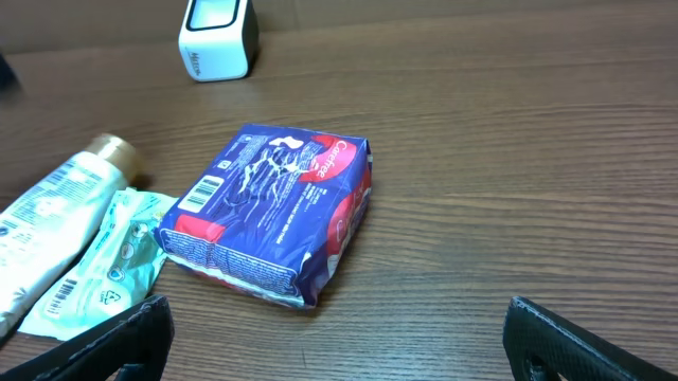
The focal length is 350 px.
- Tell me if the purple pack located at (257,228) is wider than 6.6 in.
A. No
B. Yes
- A.
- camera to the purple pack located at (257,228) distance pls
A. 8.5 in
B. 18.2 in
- A.
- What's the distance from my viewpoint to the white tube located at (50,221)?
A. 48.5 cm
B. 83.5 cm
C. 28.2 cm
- C.
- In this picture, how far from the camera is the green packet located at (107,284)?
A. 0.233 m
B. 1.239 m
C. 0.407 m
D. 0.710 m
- A.
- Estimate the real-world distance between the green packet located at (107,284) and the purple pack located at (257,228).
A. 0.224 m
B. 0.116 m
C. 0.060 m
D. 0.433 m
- B.
